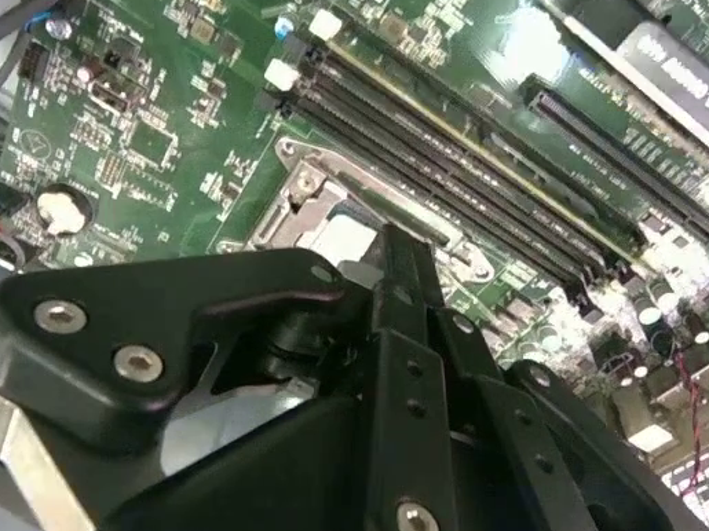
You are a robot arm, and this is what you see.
> quick check: point (698, 329) or point (373, 414) closer to cam?
point (373, 414)
> Find the depth of point (99, 344). Round it.
approx. 7 cm
> Is it the case that point (466, 252) lies farther from the camera than point (68, 367)?
yep
> Could you estimate how far point (267, 438) is from the camera? Round it.
approx. 7 cm
> what depth is point (313, 516) at
Round it.
approx. 6 cm
